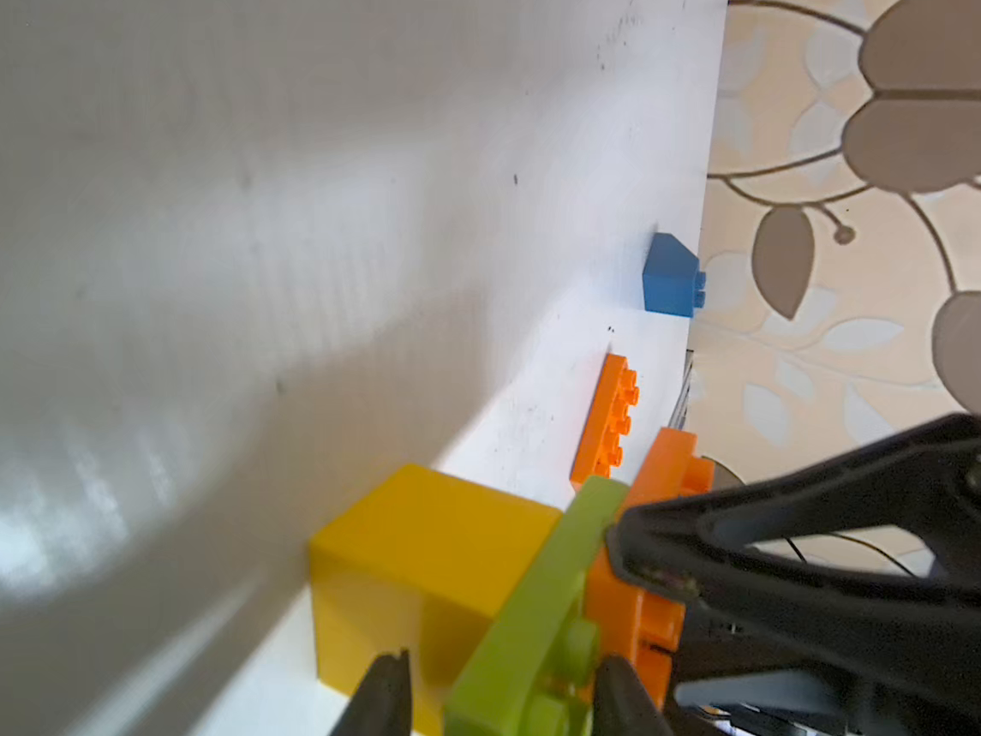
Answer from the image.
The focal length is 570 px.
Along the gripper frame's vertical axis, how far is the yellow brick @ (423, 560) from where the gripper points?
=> About 1.5 centimeters up.
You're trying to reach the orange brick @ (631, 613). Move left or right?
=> Right!
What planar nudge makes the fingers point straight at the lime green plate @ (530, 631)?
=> 0.4 centimeters right and 1.8 centimeters up should do it.
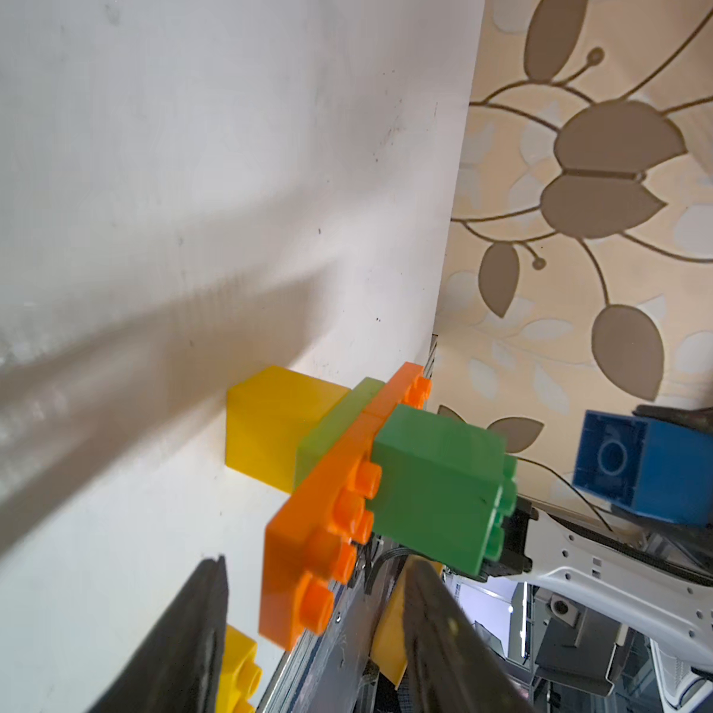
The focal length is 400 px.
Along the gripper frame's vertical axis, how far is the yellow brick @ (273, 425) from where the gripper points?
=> About 0.3 centimeters up.
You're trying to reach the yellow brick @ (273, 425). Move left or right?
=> Left!
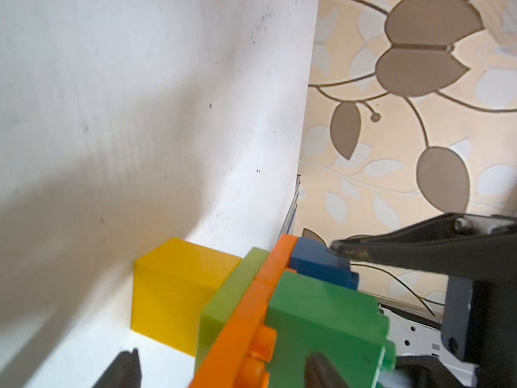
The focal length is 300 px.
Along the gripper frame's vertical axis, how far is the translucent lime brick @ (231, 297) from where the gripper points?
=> About 0.7 centimeters up.
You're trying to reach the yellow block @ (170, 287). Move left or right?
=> Left!
